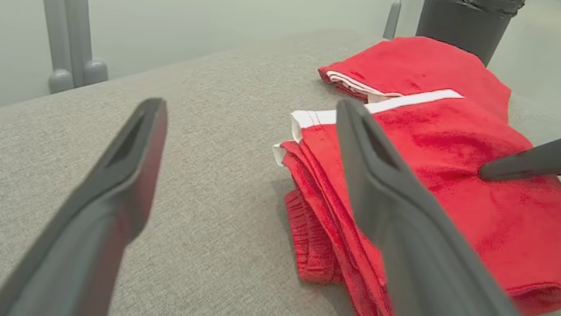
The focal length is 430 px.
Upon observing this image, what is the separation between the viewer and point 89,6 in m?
0.667

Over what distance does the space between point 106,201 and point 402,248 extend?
0.053 meters

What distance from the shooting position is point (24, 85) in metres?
0.657

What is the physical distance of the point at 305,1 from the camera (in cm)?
103.0

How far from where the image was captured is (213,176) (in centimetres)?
34.5

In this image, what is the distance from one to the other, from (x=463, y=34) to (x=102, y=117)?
3.773 ft

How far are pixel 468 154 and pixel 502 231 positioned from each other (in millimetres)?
53

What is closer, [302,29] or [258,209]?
[258,209]

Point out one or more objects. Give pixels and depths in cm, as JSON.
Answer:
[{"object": "black bin", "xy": [469, 6], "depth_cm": 118.5}]

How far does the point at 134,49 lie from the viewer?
771 millimetres

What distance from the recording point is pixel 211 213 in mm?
314

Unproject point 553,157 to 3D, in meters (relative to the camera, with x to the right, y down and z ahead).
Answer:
(0.163, -0.002, 0.272)

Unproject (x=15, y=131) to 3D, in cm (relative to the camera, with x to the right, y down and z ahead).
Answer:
(-23.6, -2.2, 35.9)

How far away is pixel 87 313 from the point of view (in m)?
0.066

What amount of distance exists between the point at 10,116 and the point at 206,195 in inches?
8.55

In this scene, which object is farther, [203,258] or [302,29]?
[302,29]

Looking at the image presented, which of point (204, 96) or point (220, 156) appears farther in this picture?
point (204, 96)

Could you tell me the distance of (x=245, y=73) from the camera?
505 mm
